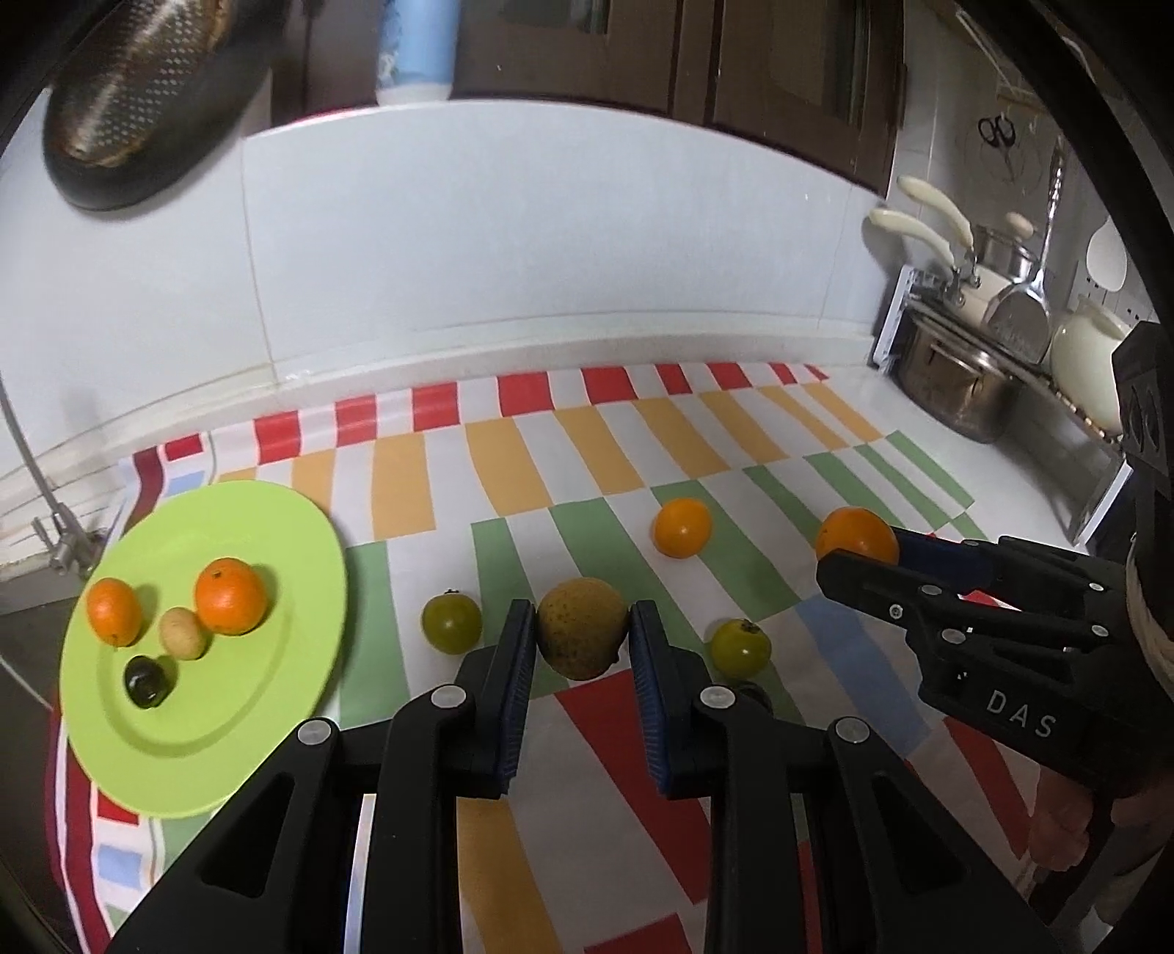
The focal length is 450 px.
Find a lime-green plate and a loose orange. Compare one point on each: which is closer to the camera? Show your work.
Lime-green plate: at (243, 742), depth ≈ 13.0 cm
Loose orange: at (683, 528), depth ≈ 23.7 cm
Depths: 13.0 < 23.7
Closer: lime-green plate
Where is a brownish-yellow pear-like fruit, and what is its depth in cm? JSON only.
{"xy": [584, 635], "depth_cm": 10.8}
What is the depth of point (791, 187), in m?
0.342
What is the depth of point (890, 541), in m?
0.144
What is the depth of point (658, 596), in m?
0.229
